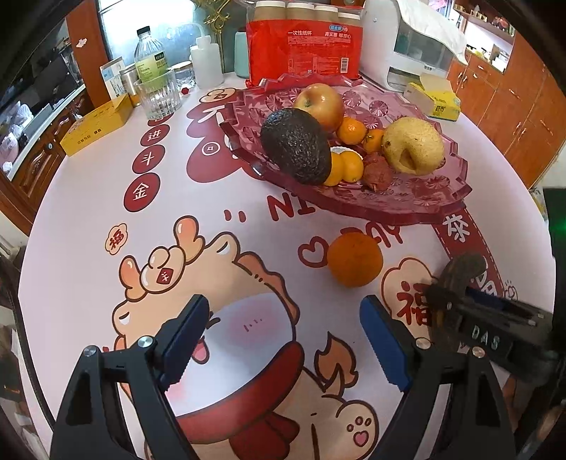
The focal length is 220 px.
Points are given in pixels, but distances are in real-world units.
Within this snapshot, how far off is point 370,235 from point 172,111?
0.397 meters

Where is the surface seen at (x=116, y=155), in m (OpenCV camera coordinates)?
(-0.278, -0.143, 0.269)

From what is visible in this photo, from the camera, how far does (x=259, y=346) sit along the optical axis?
15.2 centimetres

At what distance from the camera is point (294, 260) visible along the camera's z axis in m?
0.188

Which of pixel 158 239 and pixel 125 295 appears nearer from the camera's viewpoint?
pixel 125 295

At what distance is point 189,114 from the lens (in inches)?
12.44

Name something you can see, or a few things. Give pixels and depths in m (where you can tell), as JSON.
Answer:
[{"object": "pear", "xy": [412, 147], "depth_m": 0.171}, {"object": "apple", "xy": [320, 104], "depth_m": 0.206}, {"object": "avocado", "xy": [295, 147], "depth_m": 0.160}, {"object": "reddish lychee-like fruit", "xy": [377, 173], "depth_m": 0.201}, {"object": "yellow tissue box", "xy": [433, 99], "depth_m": 0.319}, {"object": "bottle", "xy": [150, 53]}]

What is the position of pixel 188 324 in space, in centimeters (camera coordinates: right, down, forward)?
(-4.2, 3.8, 8.6)

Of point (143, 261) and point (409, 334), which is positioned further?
point (143, 261)

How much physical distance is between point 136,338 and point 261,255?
14.1cm

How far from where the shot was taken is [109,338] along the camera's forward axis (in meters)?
0.143

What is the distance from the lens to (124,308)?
159mm

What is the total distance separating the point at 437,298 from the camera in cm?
14.6

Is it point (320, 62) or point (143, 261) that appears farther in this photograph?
point (320, 62)

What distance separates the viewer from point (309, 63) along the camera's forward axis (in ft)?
1.100

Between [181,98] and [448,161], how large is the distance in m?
0.495

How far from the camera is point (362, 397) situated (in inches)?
5.14

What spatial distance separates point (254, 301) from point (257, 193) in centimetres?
11.2
